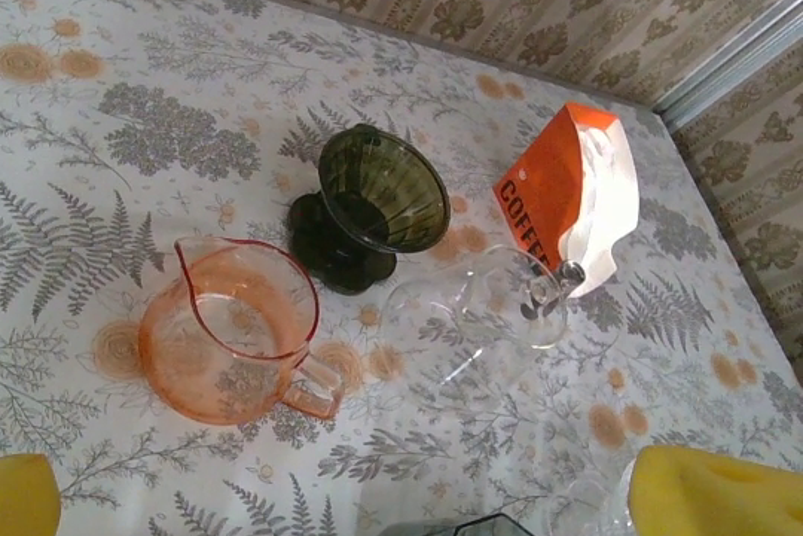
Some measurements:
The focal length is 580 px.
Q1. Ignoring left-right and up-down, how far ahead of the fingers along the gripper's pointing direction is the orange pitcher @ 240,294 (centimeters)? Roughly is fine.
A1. Around 29 cm forward.

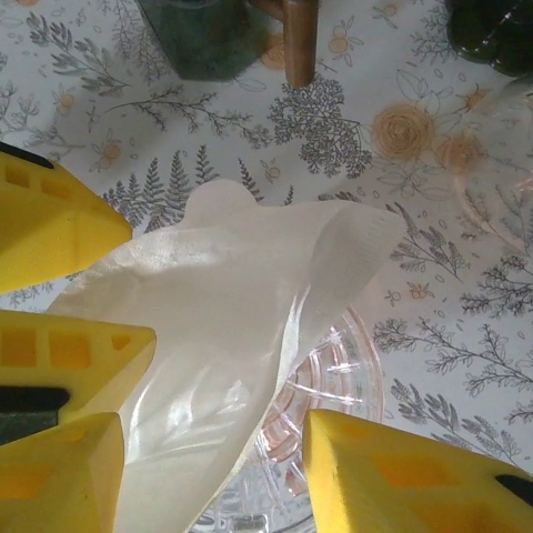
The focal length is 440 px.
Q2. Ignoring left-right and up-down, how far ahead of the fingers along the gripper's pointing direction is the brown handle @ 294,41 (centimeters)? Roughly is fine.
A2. Around 21 cm forward.

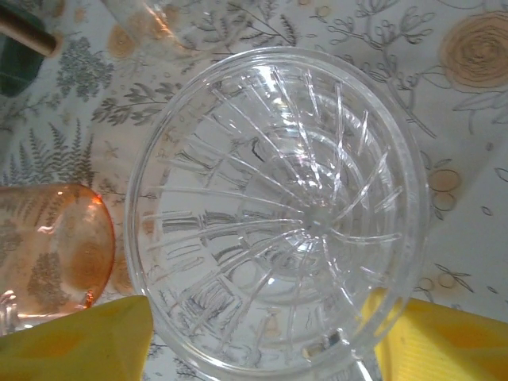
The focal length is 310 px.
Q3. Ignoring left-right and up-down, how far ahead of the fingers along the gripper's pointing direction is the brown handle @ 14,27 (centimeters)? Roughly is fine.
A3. Around 22 cm forward.

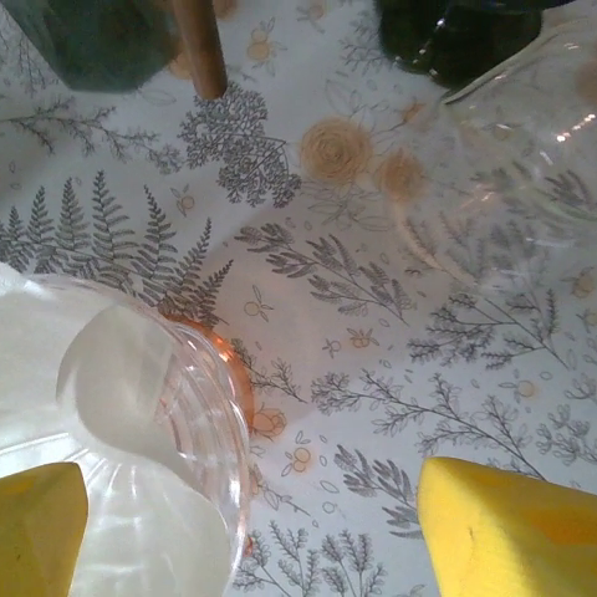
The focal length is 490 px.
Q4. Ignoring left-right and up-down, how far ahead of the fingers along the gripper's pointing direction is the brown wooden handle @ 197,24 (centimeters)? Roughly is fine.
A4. Around 18 cm forward.

